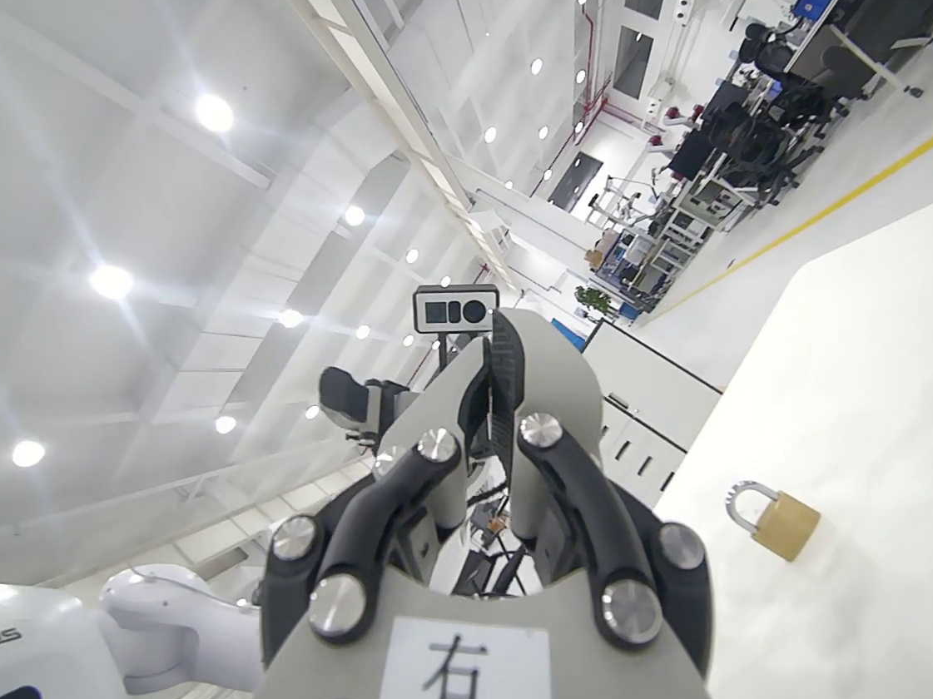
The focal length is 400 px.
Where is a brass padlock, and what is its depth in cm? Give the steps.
Pixel: (788, 522)
Edges: (754, 538), (782, 493)
Span in pixels = √((782 − 754)² + (538 − 493)²) = 53 px
Actual span ≈ 4.1 cm
Depth = focal length × actual span ÷ span in pixels = 400 × 4.1 ÷ 53 = 30.9 cm
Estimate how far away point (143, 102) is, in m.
2.28
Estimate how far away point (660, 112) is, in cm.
590.6
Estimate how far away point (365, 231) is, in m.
4.27
